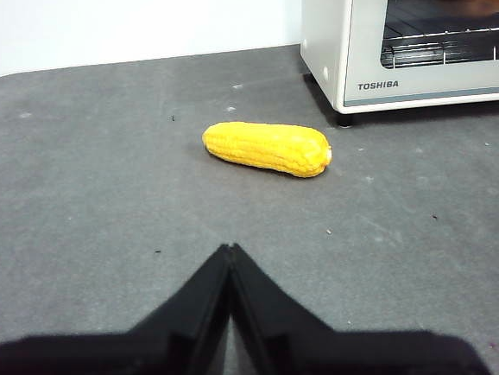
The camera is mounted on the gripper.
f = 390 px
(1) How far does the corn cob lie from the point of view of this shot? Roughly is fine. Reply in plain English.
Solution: Its depth is about 34 cm.
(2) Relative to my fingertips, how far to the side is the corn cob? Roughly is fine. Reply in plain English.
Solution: 6 cm to the right, more or less.
